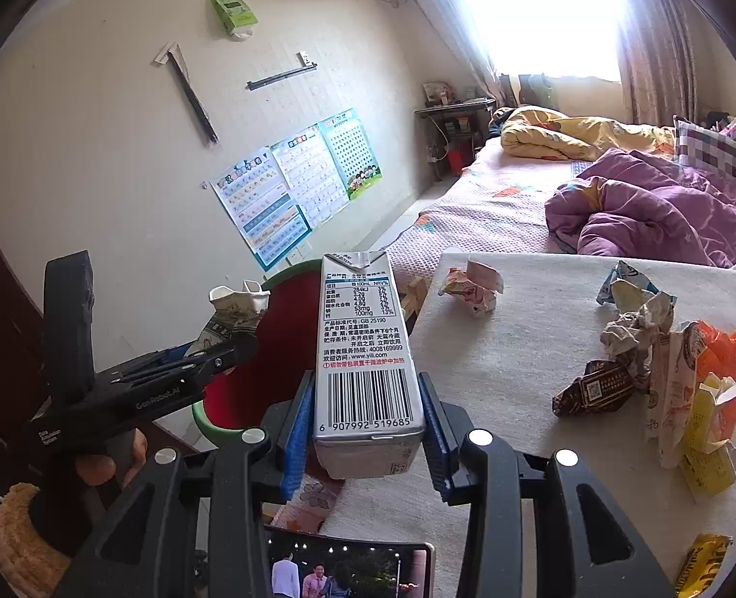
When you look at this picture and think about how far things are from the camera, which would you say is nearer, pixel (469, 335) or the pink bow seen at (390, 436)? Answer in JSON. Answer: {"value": null}
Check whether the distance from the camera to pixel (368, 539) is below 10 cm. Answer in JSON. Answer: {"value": false}
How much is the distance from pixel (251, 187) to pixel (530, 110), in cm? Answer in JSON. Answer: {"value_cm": 173.3}
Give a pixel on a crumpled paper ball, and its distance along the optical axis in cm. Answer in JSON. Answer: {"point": [474, 281], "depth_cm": 29.6}
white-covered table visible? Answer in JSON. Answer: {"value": true}
